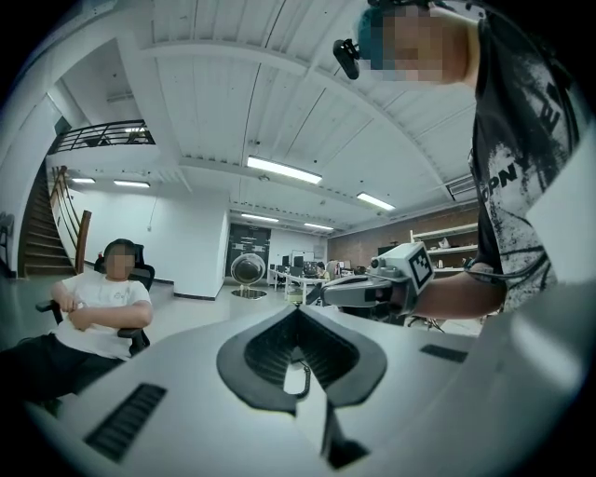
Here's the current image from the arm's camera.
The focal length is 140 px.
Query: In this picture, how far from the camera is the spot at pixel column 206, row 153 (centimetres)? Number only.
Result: 207.4
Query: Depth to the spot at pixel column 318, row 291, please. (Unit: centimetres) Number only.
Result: 334.6
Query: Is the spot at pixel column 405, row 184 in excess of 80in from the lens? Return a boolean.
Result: true
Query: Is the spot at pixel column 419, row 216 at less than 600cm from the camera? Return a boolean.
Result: true
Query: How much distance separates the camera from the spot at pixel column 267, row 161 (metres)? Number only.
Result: 1.836
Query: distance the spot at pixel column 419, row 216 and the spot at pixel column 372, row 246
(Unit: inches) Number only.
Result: 72.3
